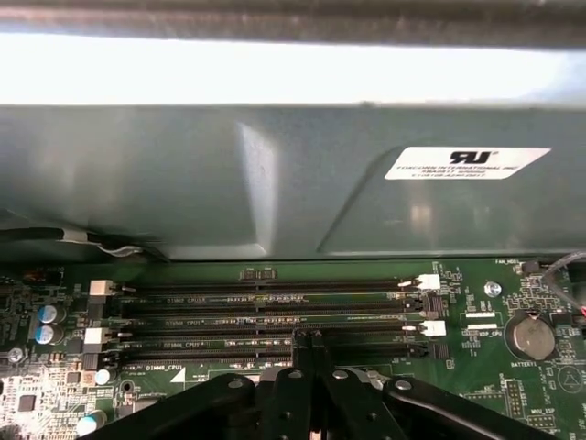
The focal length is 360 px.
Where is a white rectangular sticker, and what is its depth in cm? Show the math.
Pixel: (417, 162)
Endpoints: (395, 163), (529, 163)
Size in the image = 529 - 395 = 134 px
True size ≈ 3.1 cm
Distance = focal length * true size / size in the image = 360 * 3.1 / 134 = 8.3 cm
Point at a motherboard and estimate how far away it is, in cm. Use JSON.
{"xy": [103, 341], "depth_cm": 15.5}
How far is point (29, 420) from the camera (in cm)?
16.1
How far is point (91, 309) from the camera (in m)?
0.159
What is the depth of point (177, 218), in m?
0.126
